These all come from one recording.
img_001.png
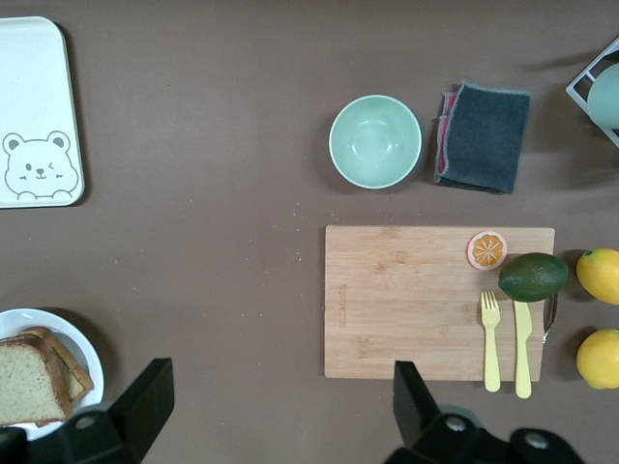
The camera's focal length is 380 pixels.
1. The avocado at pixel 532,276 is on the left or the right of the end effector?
right
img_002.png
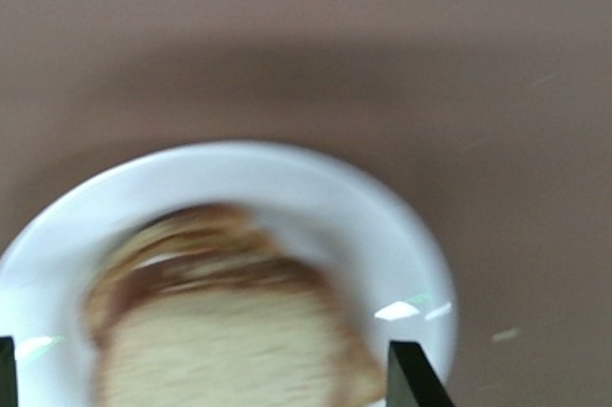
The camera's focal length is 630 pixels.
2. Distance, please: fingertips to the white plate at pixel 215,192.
121 millimetres
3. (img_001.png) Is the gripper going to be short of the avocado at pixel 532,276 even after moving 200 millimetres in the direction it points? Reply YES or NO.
YES
